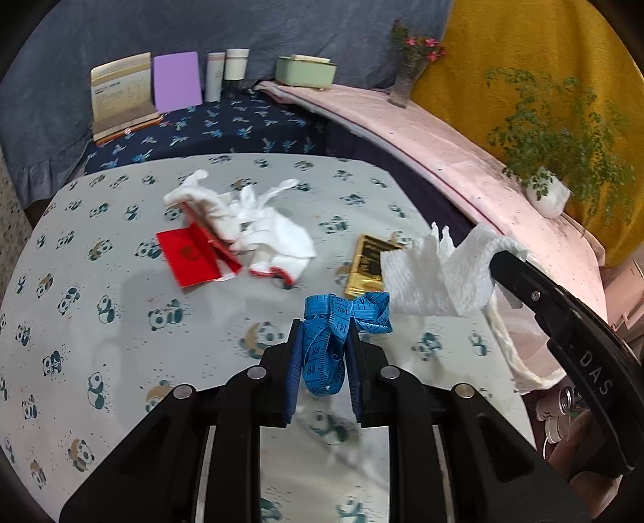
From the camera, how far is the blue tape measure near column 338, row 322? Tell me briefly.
The camera is 4.3 inches from the blue tape measure near column 338, row 322.

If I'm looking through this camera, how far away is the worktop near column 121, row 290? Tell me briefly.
Maybe 7.2 inches.

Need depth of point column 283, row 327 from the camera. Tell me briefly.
Roughly 8.1 inches from the viewpoint.

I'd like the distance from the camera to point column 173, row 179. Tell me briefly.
About 12.2 inches from the camera.

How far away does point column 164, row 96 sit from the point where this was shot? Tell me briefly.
It's roughly 20.9 inches from the lens.

